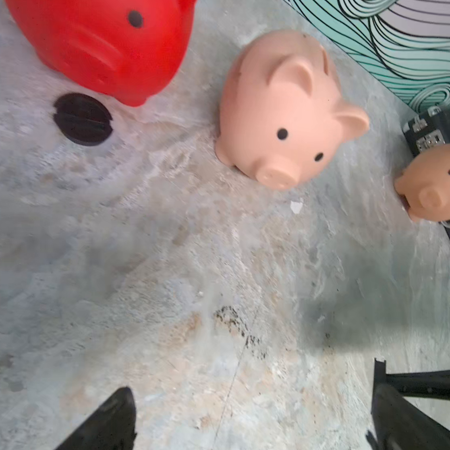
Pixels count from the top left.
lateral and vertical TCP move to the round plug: left: 5 inches and up: 3 inches
